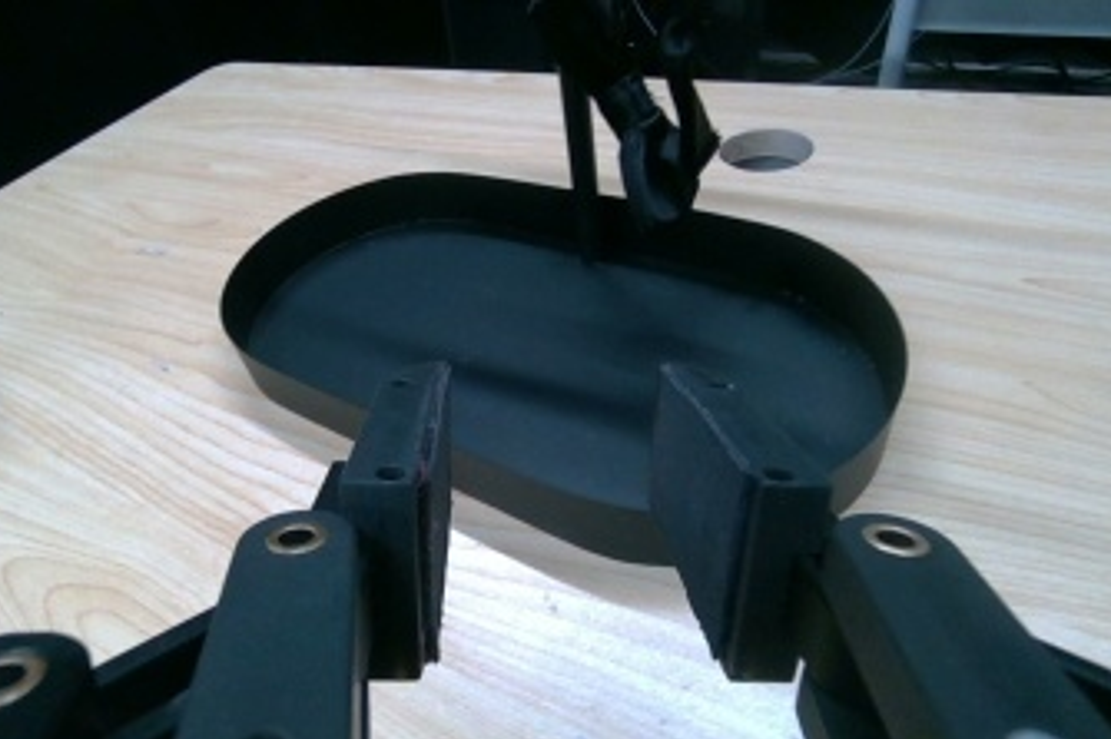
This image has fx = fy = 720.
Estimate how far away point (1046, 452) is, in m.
0.23
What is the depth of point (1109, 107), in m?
0.37
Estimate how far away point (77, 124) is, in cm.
111.3
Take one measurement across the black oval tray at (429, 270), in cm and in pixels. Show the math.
Real size ~ 28.3 cm
Edges: (223, 313), (887, 423)
Size in pixels = sqrt((887 - 223)**2 + (423 - 313)**2) = 673 px
